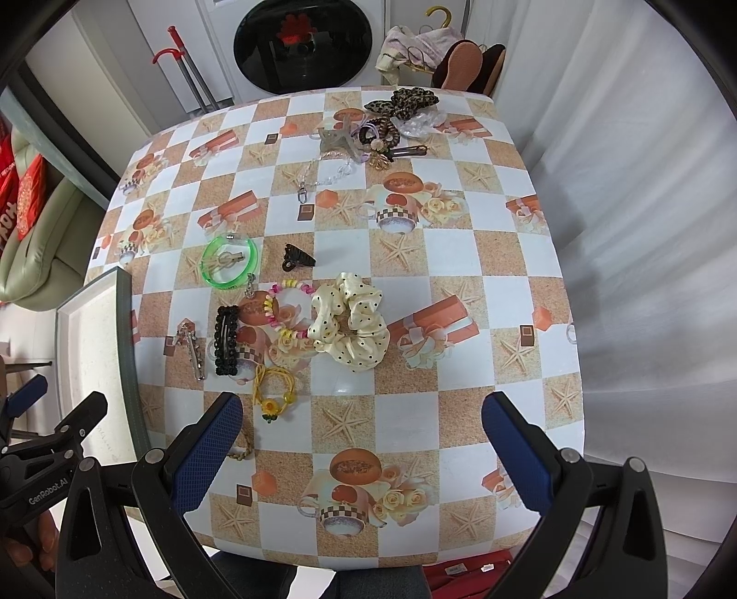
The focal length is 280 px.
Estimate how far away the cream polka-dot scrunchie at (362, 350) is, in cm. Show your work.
True size ~ 9.0 cm
Opposite edges: (312, 299), (388, 341)
Size in the image = sqrt((388 - 312)**2 + (341 - 299)**2) = 87 px
Distance from the camera = focal length * true size / size in the image = 280 * 9.0 / 87 = 29.0 cm
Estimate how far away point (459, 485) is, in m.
0.254
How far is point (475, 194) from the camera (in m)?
0.347
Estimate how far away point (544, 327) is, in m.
0.297
